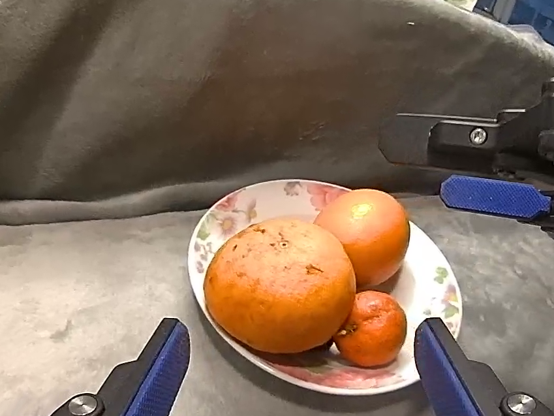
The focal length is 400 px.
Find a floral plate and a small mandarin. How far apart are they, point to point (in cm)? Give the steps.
Floral plate: at (431, 292), depth ~ 26.1 cm
Small mandarin: at (372, 329), depth ~ 19.7 cm
Difference in the image plane ~ 5.3 cm
Depth difference = 26.1 - 19.7 = 6.4 cm
Straight-line distance = sqrt(difference in the image plane**2 + depth difference**2) = sqrt(5.3**2 + 6.4**2) = 8.3 cm
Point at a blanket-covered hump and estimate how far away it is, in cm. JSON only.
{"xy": [115, 47], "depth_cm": 21.3}
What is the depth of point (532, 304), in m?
0.307
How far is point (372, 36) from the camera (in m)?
0.275
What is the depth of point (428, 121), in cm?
12.8
